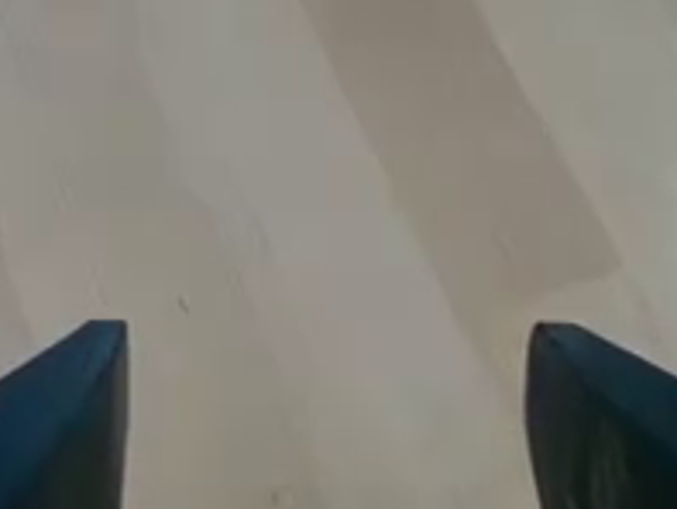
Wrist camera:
Which is closest to the camera between pixel (362, 294) and pixel (94, 359)?
pixel (94, 359)
Which is closest to the camera between pixel (390, 280) and pixel (42, 479)?
pixel (42, 479)
Which is closest to the camera between pixel (108, 225) and pixel (664, 80)?
pixel (108, 225)
